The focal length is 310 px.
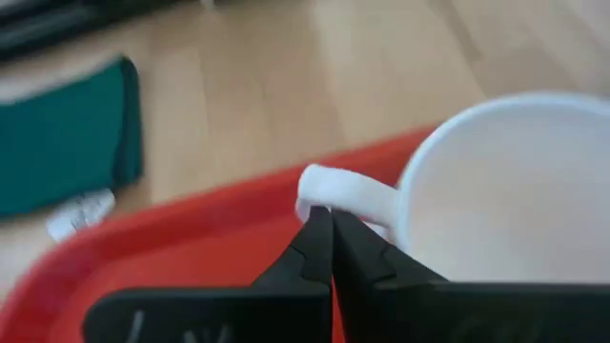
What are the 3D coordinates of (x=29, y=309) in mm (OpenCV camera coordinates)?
(-169, 84, 188)

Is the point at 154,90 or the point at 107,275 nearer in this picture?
the point at 107,275

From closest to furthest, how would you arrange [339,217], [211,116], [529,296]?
[529,296]
[339,217]
[211,116]

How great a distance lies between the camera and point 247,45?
9.83 inches

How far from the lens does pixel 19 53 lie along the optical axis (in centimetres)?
30.8

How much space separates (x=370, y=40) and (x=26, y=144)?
28.5 cm

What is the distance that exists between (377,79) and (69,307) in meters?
0.248

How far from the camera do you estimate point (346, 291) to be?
8.2cm

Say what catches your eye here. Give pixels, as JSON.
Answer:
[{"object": "white mug", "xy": [504, 191]}]

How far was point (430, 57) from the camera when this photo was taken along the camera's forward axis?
20.9 centimetres

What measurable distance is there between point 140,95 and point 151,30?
74 millimetres

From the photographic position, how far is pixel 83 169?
224 mm

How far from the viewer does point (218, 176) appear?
0.206 m

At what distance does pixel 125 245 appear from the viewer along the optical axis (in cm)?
19.2

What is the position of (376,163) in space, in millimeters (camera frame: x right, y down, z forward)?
(39, -4, 167)

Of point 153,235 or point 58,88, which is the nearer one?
point 153,235

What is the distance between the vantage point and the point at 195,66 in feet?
0.827

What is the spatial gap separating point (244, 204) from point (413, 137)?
0.104m
